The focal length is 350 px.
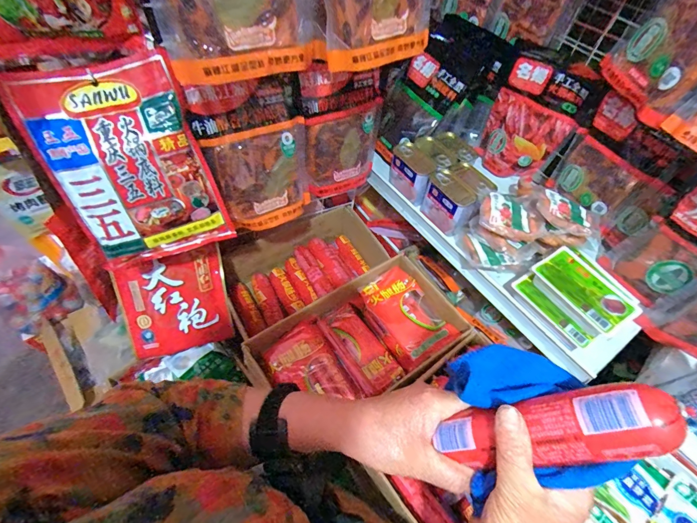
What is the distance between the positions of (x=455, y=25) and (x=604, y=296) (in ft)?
1.98

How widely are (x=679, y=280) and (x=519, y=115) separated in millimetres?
402

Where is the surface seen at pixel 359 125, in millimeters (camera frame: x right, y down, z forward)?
(20, -241, 618)

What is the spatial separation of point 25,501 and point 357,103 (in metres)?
0.59

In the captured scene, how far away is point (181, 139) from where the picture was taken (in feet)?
1.44

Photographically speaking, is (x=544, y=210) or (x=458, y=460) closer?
(x=458, y=460)

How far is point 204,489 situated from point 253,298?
0.55m

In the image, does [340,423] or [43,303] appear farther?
[43,303]

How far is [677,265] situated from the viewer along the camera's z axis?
546mm

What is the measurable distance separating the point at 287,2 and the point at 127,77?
207 millimetres

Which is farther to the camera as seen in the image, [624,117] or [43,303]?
[43,303]

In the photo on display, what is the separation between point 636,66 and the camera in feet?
1.70

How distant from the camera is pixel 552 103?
0.66 metres

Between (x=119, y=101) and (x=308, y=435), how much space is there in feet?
1.43

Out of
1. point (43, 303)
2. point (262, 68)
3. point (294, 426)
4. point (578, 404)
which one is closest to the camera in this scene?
point (578, 404)

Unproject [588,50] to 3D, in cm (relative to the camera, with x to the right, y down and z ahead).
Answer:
(41.8, -36.8, 60.6)

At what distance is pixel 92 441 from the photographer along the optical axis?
229mm

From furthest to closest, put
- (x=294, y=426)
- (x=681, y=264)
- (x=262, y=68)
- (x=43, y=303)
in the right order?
(x=43, y=303) → (x=681, y=264) → (x=262, y=68) → (x=294, y=426)

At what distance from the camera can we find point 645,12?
510 mm

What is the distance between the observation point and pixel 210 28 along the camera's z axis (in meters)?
0.36

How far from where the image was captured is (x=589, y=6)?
1.869ft

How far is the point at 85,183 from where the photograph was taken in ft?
1.41

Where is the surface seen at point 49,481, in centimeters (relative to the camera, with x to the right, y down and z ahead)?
(-16.3, 12.0, 19.0)
